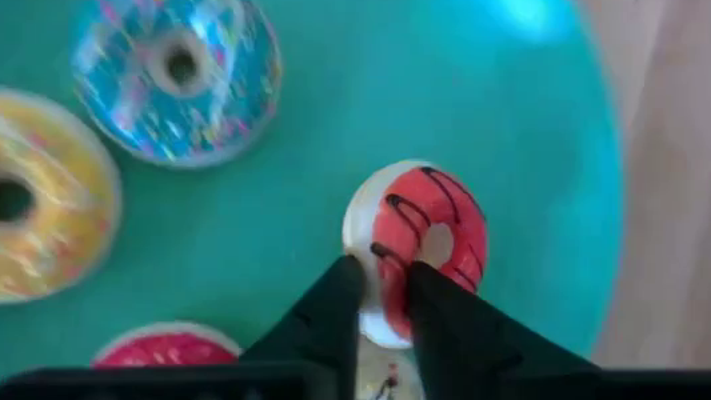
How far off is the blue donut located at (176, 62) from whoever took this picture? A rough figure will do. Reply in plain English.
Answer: 124 millimeters from the camera.
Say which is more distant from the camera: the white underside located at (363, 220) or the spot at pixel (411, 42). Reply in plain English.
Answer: The more distant is the spot at pixel (411, 42).
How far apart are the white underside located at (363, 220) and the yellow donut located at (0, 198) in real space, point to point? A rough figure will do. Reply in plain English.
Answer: Best guess: 96 millimeters.
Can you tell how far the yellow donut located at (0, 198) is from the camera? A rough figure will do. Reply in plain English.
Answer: Around 112 millimeters.
